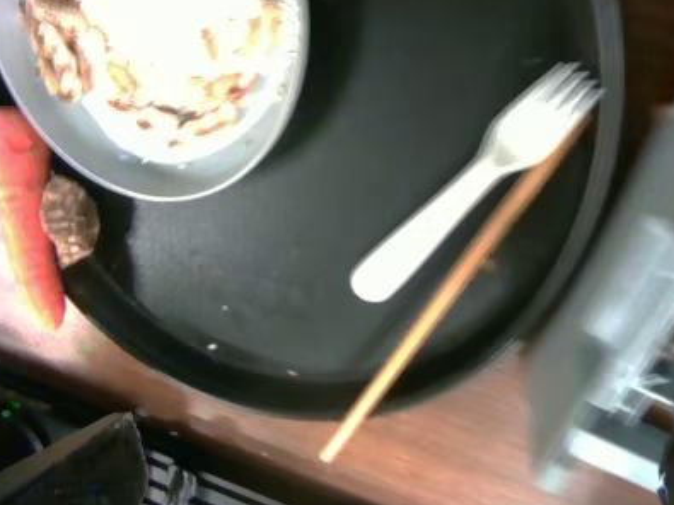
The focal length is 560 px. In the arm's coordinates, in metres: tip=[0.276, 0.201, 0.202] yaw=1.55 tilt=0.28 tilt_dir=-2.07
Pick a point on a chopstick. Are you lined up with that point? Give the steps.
Chopstick: at (451, 285)
Spot straight below the gripper: (503, 204)
Offset right in the image ≈ -0.023 m
Offset up in the image ≈ -0.042 m
Image right, in the arm's axes = (cos(yaw), sin(yaw)) = (cos(1.55), sin(1.55)) = (0.021, 1.000)
Image up, in the arm's axes = (-sin(yaw), cos(yaw)) = (-1.000, 0.021)
Move = offset right × image right + offset up × image up = -0.023 × (0.021, 1.000) + (-0.042) × (-1.000, 0.021) = (0.042, -0.024) m
Target = tip + move = (0.276, 0.201) + (0.042, -0.024) = (0.318, 0.177) m
Distance to move = √(0.042² + (-0.024)²) = 0.048 m
Lined up (within 0.02 m)? 0.048 ≥ 0.02, so no
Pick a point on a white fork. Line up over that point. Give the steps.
White fork: at (471, 193)
Spot straight below the gripper: (503, 204)
Offset right in the image ≈ -0.015 m
Offset up in the image ≈ 0.005 m
Image right, in the arm's axes = (cos(yaw), sin(yaw)) = (cos(1.55), sin(1.55)) = (0.021, 1.000)
Image up, in the arm's axes = (-sin(yaw), cos(yaw)) = (-1.000, 0.021)
Move = offset right × image right + offset up × image up = -0.015 × (0.021, 1.000) + 0.005 × (-1.000, 0.021) = (-0.005, -0.015) m
Target = tip + move = (0.276, 0.201) + (-0.005, -0.015) = (0.271, 0.186) m
Distance to move = √((-0.005)² + (-0.015)²) = 0.016 m
Already lined up (within 0.02 m)? 0.016 < 0.02, so yes
